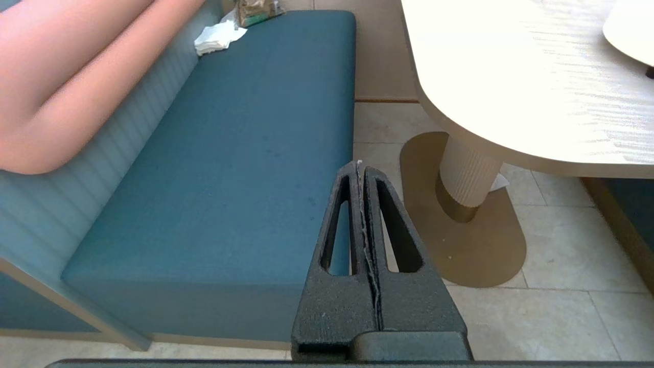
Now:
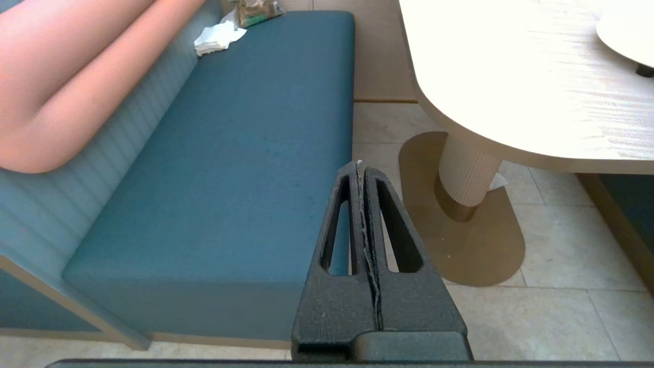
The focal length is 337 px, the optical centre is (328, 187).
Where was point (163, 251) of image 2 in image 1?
[162, 252]
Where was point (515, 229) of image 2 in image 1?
[516, 230]
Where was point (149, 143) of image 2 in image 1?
[149, 144]
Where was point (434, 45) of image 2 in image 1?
[436, 46]
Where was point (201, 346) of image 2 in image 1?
[201, 347]
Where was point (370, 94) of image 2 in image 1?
[371, 94]
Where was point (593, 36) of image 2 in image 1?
[599, 37]
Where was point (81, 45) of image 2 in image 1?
[80, 45]
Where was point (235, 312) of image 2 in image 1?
[235, 314]
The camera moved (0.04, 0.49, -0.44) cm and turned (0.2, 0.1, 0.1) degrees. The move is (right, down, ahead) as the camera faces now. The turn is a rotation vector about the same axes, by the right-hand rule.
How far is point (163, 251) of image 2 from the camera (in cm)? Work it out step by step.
Same point in image 1: (162, 252)
Lens distortion: small
With the camera's turn undone = (162, 252) rotated by (-0.2, -0.1, -0.1) degrees = (161, 254)
Parallax in y = 254 - 251 = 3 px, too small to triangulate
Depth by eye ≈ 60.1 cm
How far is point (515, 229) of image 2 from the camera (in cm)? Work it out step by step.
Same point in image 1: (516, 230)
Lens distortion: small
With the camera's turn undone = (516, 230) rotated by (-0.2, -0.1, -0.1) degrees = (515, 231)
Parallax in y = 231 - 229 = 2 px, too small to triangulate
Depth by eye ≈ 120.3 cm
